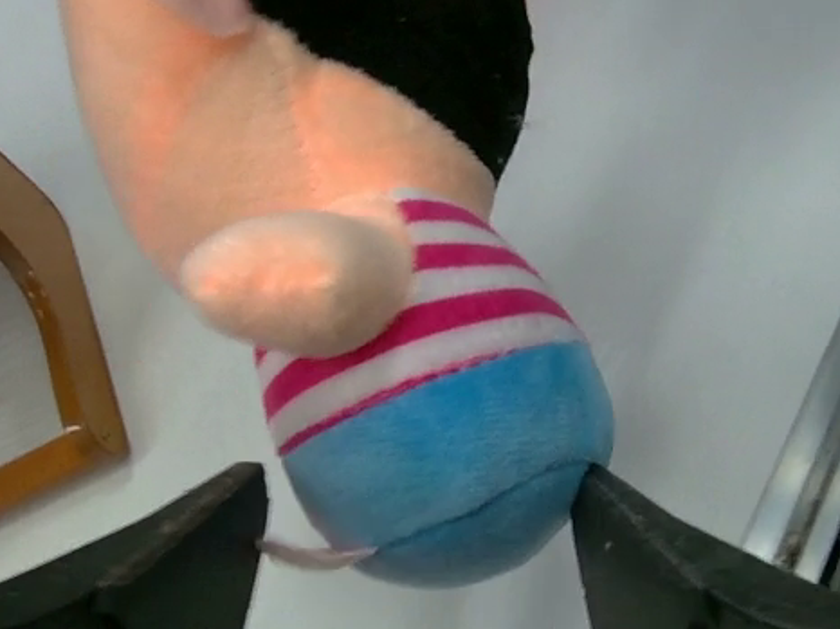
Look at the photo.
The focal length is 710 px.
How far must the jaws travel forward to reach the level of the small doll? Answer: 0.040m
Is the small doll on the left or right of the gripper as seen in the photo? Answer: left
